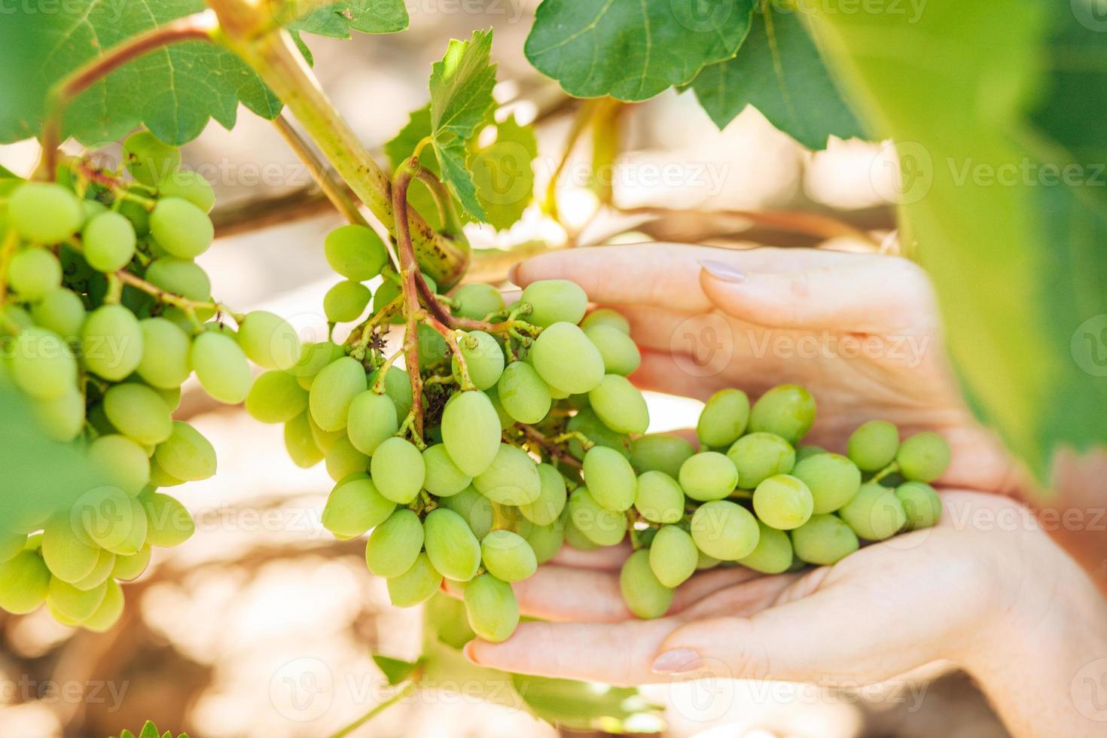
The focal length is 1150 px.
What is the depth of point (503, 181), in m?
0.508
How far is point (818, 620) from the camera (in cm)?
40.5
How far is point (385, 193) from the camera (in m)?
0.344
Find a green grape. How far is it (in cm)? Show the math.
Location: (471, 431)
Endpoints: (466, 391), (475, 476)
Apparent size = sqrt((475 - 466)^2 + (476 - 391)^2) = 85 px
True size: about 2.4 cm
Distance from the camera = focal length * true size / apparent size = 1150 * 2.4 / 85 = 32.5 cm
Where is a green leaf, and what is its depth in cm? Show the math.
Location: (461, 111)
Endpoints: (465, 210), (474, 31)
Apparent size = sqrt((474 - 465)^2 + (210 - 31)^2) = 179 px
True size: about 5.6 cm
Distance from the camera = focal length * true size / apparent size = 1150 * 5.6 / 179 = 36.0 cm
